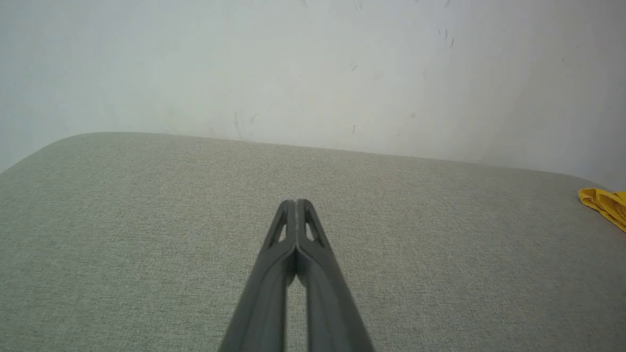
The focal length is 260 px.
Range to pixel (227, 119)?
a) 2.14 metres
b) 0.59 metres
c) 1.12 metres
=> b)
Estimate the true distance between pixel (130, 340) and pixel (333, 158).
a) 0.16 metres
b) 0.33 metres
=> b)
Please report the distance between the lens and pixel (525, 293).
a) 0.41 metres
b) 0.70 metres
c) 0.24 metres
=> c)
Tell me the distance between the camera and pixel (130, 340).
a) 0.38 metres
b) 0.08 metres
c) 0.18 metres
d) 0.80 metres
=> c)
Based on this photo, what's the distance between pixel (220, 61) and pixel (77, 100)?
a) 0.08 metres
b) 0.16 metres
c) 0.35 metres
=> c)
From where the camera sits, does pixel (333, 158) lie nearer than pixel (77, 100)?
a) Yes
b) No
=> a)
Judge whether pixel (220, 61) lies more than 0.3 metres away from the camera.
a) No
b) Yes
=> b)
